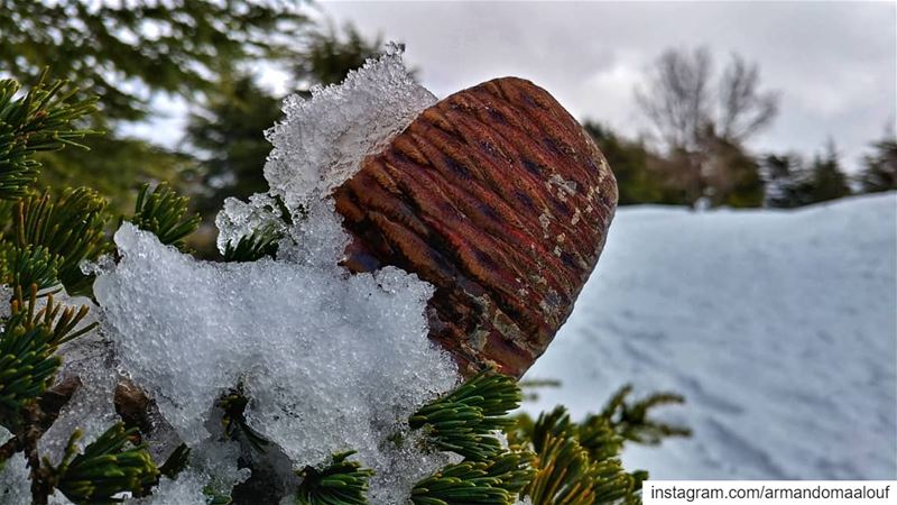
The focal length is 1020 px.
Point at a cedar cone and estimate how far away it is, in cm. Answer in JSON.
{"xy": [487, 219], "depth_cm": 22.4}
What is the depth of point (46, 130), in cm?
22.3
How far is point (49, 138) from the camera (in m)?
0.22
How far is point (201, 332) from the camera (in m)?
0.21
